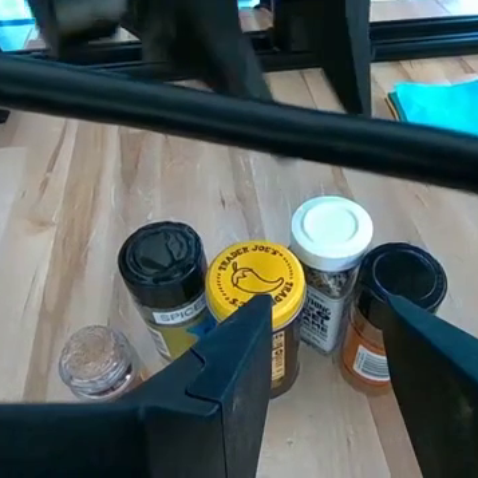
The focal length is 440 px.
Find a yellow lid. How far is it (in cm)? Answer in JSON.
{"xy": [256, 268], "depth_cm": 21.5}
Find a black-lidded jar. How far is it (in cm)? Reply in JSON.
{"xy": [161, 257], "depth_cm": 22.2}
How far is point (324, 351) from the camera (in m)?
0.299
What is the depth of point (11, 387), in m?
0.285
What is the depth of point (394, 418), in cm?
27.5
